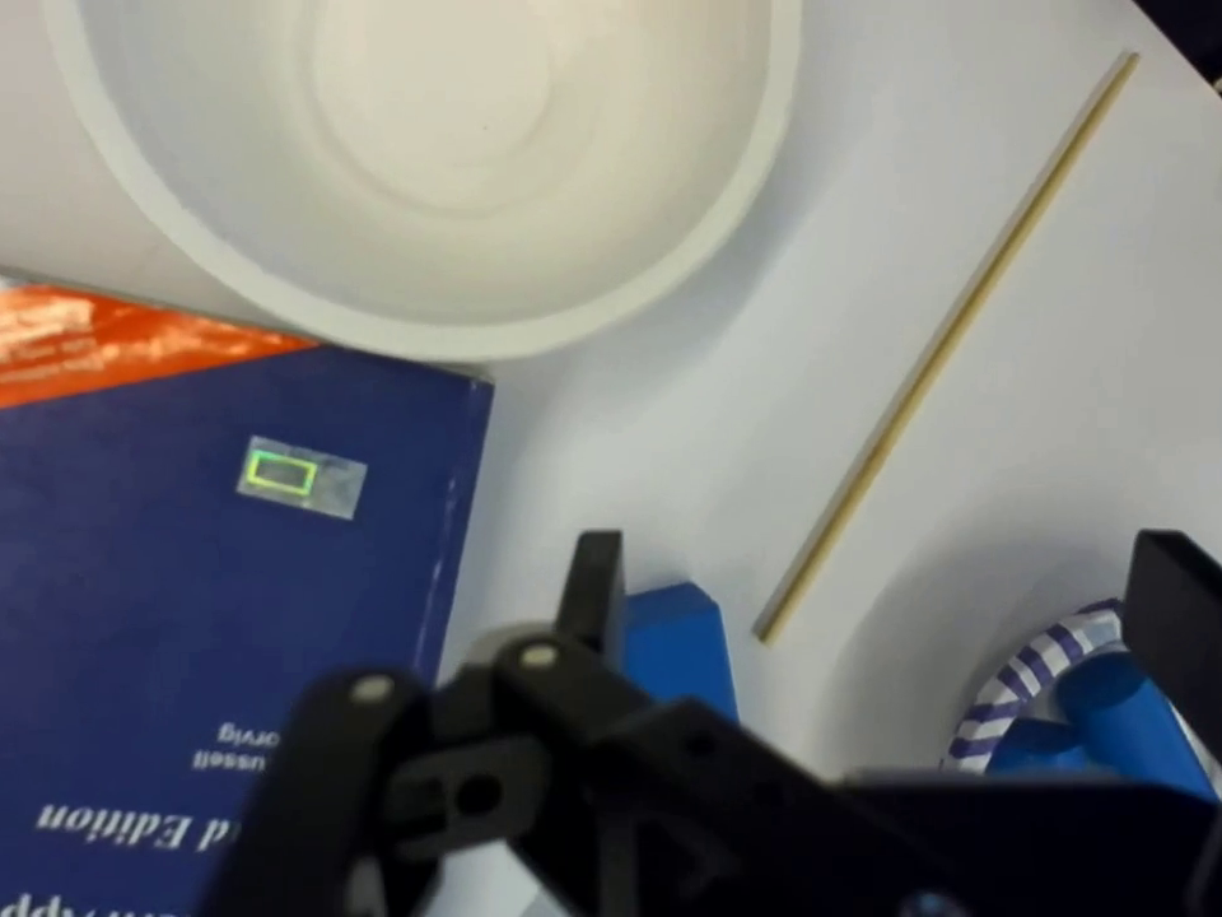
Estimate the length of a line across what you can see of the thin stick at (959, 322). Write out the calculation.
Actual size ≈ 22.5 cm
Edge pixels: (761, 639), (1129, 52)
Size in pixels = √((1129 − 761)² + (639 − 52)²) = 693 px
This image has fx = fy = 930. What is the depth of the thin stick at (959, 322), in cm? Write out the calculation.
Depth = focal length × actual size / size in pixels = 930 × 22.5 / 693 = 30.2 cm
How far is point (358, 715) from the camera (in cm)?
10.3
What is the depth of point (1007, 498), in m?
0.310
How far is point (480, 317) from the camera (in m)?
0.212
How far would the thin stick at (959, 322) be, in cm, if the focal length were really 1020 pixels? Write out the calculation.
Depth = focal length × actual size / size in pixels = 1020 × 22.5 / 693 = 33.1 cm
